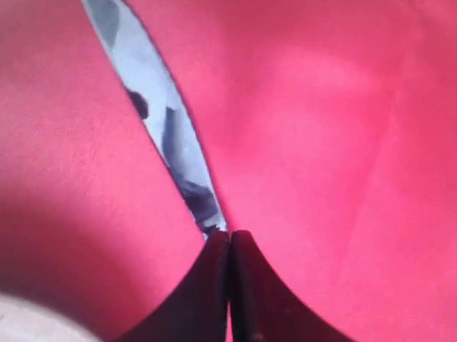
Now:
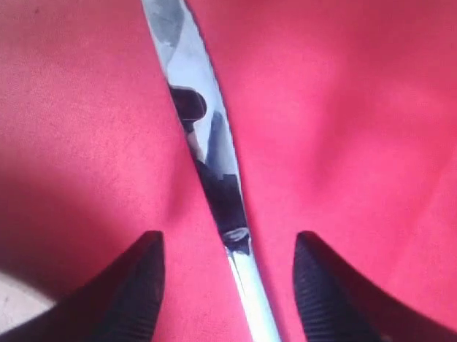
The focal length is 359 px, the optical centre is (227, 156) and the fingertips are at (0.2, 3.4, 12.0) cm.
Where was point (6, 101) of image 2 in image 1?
out of view
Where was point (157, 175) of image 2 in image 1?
[129, 178]
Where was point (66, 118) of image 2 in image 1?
[30, 135]
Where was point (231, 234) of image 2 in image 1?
[207, 221]
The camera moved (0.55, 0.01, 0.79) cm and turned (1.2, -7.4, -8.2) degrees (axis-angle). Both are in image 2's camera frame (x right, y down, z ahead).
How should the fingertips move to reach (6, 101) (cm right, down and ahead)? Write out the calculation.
Match in image 1: out of view, so can't triangulate
Depth by eye ≈ 11.9 cm
Right of the camera = (x - centre x) × depth / focal length = (6 - 227) × 11.9 / 359 = -7.3 cm
Down from the camera = (y - centre y) × depth / focal length = (101 - 156) × 11.9 / 359 = -1.8 cm
Offset = (right, down, depth) - fingertips = (-7.3, -1.8, 11.9) - (0.2, 3.4, 12.0) = (-7.5, -5.2, -0.1) cm
Between the fingers? no
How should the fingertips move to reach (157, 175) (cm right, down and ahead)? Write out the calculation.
Match in image 1: (129, 178)
Lens distortion: small
With the camera's turn undone = (129, 178) rotated by (-1.2, 7.4, 8.2) degrees = (175, 174)
Shift in x = 175 - 157 = 18 px
Pixels from centre = 175 - 227 = -52 px
Depth = (focal length × move right - pixels from centre × move ahead) / shift = (359 × 0.55 - (-52) × 0.79) / 18 = (197.45 - (-41.08)) / 18 = 238.53 / 18 = 13.3 cm
Right of the camera = (x - centre x) × depth / focal length = (157 - 227) × 13.3 / 359 = -2.6 cm
Down from the camera = (y - centre y) × depth / focal length = (175 - 156) × 13.3 / 359 = 0.7 cm
Offset = (right, down, depth) - fingertips = (-2.6, 0.7, 13.3) - (0.2, 3.4, 12.0) = (-2.8, -2.7, 1.3) cm
Between the fingers? no
